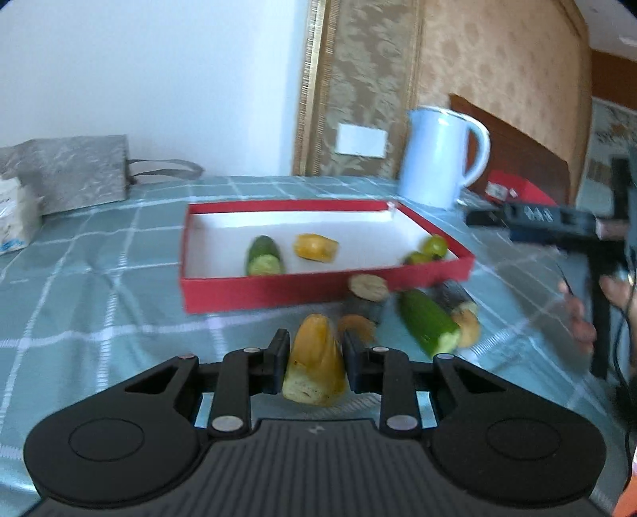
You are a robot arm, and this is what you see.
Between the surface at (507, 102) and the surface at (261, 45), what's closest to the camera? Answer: the surface at (261, 45)
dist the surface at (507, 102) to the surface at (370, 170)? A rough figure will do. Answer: 969 millimetres
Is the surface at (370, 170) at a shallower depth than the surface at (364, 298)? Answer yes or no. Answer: no
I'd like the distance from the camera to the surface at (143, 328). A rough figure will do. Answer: 199 millimetres
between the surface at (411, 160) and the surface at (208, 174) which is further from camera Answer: the surface at (208, 174)
